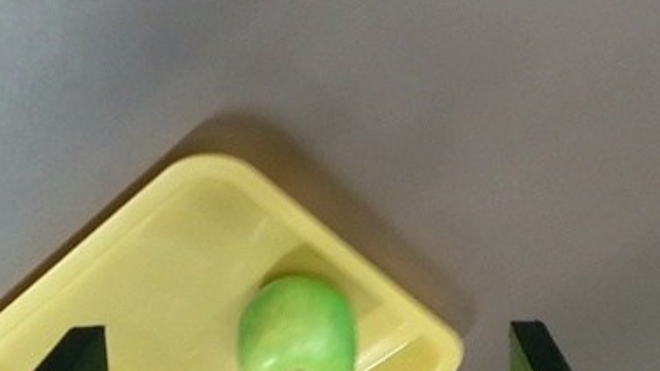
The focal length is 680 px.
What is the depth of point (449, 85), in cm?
41.8
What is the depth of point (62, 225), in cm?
45.1
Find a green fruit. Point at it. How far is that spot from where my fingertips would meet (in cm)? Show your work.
Where the fingertips would meet: pixel (309, 336), depth ~ 16.4 cm
Green fruit: pixel (298, 340), depth ~ 42.2 cm
Ahead = object depth - fingertip depth = 42.2 - 16.4 = 25.8 cm
Right of the fingertips ~ -2.4 cm
Down from the fingertips ~ 9.6 cm
Straight-line distance = sqrt(ahead**2 + right**2 + down**2) = sqrt(25.8**2 + (-2.4)**2 + 9.6**2) = 27.6 cm
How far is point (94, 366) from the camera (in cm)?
14.1
